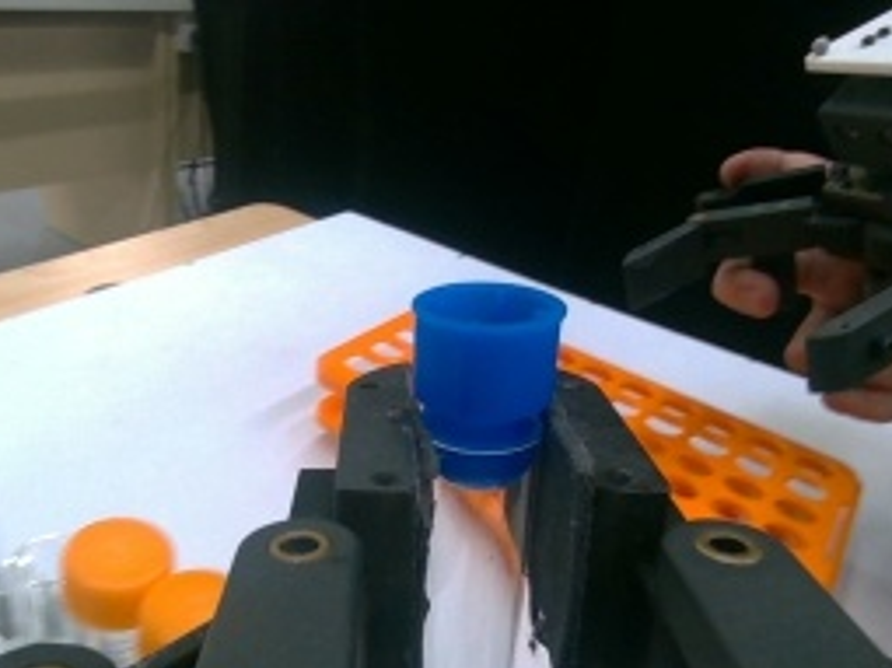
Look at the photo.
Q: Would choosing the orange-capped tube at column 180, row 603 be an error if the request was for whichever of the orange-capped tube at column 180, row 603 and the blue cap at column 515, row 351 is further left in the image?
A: no
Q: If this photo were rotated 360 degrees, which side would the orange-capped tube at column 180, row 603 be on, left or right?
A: left
